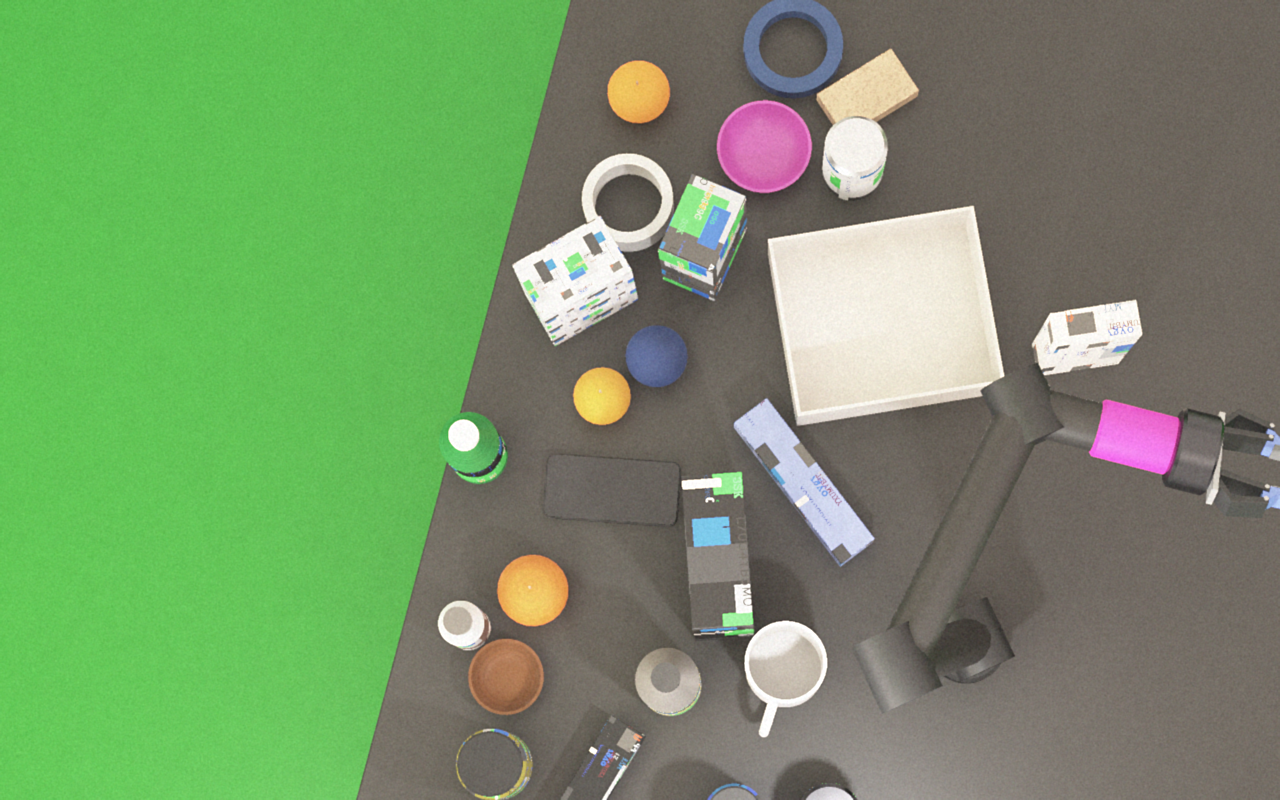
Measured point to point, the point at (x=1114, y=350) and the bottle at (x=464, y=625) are 0.74 m apart.
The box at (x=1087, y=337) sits 2.72 m from the camera.
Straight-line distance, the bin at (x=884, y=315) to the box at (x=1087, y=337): 0.27 m.
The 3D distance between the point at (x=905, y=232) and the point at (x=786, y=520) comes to 0.34 m.
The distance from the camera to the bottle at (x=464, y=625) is 2.77 m.
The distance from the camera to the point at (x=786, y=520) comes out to 2.89 m.
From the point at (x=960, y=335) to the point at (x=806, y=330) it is 0.17 m.
